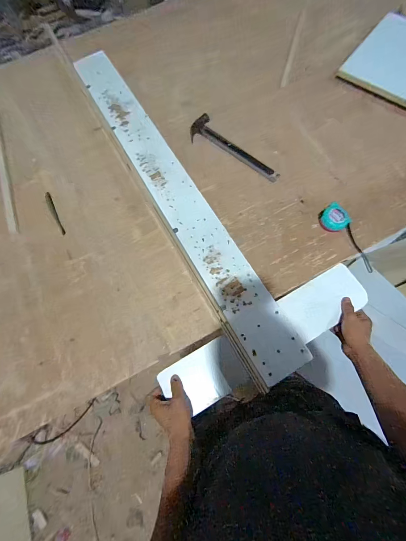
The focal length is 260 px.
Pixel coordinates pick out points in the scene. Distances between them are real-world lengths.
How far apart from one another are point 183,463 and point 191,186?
633mm

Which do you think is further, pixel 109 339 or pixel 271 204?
pixel 271 204

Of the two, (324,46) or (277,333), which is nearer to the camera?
(277,333)

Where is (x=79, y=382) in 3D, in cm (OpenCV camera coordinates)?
(-28.6, 25.7, 62.7)

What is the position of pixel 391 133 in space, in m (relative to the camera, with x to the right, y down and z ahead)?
(0.569, -0.416, 0.770)

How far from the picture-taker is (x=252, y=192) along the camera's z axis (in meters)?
0.734

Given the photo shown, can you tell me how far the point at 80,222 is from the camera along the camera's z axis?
2.478ft

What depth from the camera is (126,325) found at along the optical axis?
0.664m

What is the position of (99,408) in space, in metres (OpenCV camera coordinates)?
(-0.494, 0.655, 1.297)

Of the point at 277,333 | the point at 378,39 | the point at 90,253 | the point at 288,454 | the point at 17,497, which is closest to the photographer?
the point at 288,454

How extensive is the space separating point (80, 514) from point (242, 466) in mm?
1212

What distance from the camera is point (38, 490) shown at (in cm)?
124.7

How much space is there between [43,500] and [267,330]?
1.389 metres

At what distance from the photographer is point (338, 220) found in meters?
0.665

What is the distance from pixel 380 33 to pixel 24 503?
7.532ft

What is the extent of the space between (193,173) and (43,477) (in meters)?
1.499

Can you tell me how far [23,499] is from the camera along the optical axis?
123.4cm

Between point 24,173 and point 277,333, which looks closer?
point 277,333

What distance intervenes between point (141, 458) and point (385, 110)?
5.572 ft

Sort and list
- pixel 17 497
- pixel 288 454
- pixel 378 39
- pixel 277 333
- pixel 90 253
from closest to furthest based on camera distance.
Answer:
pixel 288 454 → pixel 277 333 → pixel 90 253 → pixel 378 39 → pixel 17 497

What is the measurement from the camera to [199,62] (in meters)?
0.928

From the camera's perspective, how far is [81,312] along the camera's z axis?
0.676 metres

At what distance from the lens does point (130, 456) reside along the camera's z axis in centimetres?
127.9
